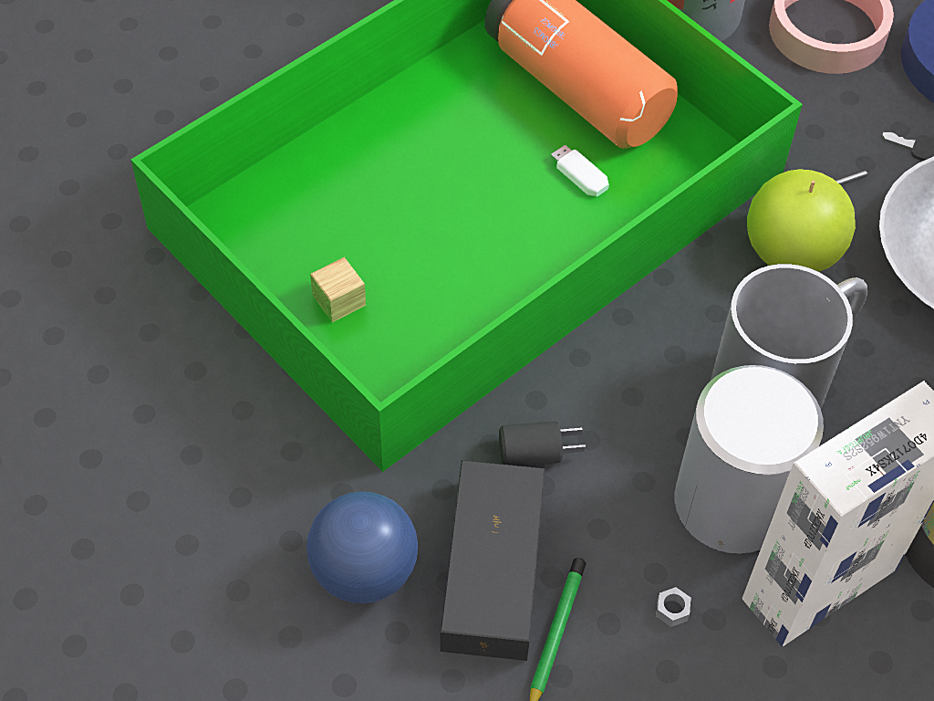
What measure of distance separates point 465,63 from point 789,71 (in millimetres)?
248

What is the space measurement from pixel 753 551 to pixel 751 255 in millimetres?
235

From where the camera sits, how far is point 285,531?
1.010m

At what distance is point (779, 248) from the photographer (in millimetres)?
1087

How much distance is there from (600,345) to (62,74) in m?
0.464

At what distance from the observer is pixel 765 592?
0.956 m

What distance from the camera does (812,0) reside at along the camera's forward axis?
4.187ft

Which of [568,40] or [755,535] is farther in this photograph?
[568,40]

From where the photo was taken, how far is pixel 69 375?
1071mm

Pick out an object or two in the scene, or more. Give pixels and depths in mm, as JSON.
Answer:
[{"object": "can", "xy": [743, 455], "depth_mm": 920}, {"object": "mug", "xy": [791, 324], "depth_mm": 1065}]

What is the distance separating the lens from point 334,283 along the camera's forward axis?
1.080 metres

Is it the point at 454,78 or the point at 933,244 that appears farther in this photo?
the point at 454,78

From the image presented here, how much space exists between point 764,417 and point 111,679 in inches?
16.30

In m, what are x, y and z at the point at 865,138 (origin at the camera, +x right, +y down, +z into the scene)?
(0.296, -0.158, 1.198)

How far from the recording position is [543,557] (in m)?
1.004

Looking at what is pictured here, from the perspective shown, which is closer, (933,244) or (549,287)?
(549,287)

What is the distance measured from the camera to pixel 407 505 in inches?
40.24

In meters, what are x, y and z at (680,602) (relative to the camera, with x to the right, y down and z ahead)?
(0.131, 0.154, 0.985)
